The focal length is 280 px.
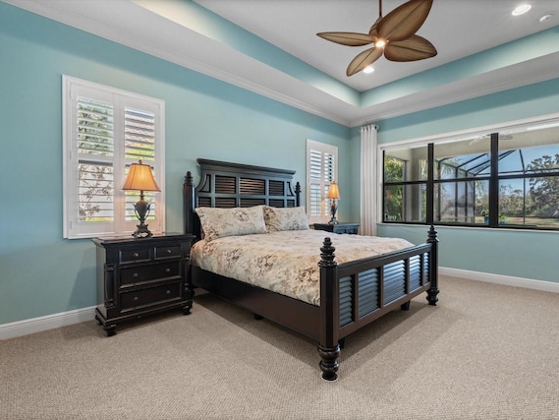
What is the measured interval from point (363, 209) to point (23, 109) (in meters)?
5.03

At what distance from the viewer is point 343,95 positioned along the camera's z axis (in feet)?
15.5

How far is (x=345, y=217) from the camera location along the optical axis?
19.2 ft

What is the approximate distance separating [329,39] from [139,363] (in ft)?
9.97

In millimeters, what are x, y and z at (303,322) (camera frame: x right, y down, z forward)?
(173, 804, 2024)

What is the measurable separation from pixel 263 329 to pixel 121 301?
129cm

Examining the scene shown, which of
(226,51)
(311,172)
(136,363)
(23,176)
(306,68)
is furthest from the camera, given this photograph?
(311,172)

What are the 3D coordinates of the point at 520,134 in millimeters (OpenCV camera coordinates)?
(3552, -1115, 4043)

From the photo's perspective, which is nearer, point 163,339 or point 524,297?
point 163,339

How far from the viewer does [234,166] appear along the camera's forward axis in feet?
12.9

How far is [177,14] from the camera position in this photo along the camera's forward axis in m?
2.81

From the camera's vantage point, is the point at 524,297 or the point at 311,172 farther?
the point at 311,172

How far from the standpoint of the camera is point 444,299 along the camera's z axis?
10.9 feet

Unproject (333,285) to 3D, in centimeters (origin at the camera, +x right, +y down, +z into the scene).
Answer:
(35, 49, 183)

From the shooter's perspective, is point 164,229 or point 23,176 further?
point 164,229

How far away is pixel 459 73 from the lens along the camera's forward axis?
3.85 metres

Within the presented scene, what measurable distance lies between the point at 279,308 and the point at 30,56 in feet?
10.2

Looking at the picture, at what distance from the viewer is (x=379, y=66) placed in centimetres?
409

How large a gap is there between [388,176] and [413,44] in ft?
10.6

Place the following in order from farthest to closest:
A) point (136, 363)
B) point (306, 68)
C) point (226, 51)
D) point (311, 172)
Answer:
point (311, 172) → point (306, 68) → point (226, 51) → point (136, 363)

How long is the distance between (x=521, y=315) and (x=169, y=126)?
171 inches

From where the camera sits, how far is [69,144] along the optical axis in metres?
2.75

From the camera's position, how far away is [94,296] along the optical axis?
290 centimetres
